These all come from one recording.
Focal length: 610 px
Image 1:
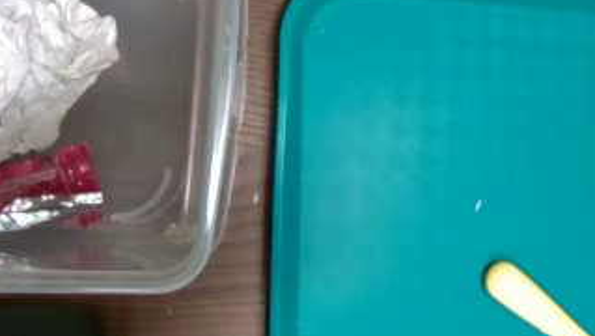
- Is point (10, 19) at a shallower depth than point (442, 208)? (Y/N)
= Y
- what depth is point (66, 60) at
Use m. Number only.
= 0.296
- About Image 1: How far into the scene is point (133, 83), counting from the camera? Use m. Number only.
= 0.326
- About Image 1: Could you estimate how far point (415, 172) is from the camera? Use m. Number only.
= 0.350
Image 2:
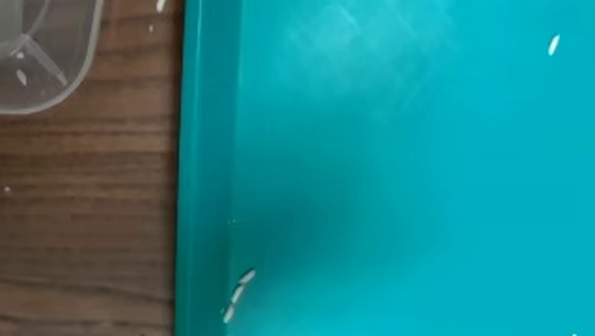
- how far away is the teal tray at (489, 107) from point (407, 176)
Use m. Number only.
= 0.037
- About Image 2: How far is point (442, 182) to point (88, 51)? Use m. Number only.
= 0.123
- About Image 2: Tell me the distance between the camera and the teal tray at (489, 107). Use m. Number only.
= 0.206
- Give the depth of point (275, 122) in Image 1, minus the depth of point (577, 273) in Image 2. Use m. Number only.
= 0.112
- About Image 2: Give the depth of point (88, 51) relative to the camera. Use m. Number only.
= 0.187
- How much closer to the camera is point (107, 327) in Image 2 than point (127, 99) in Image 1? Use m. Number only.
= 0.116
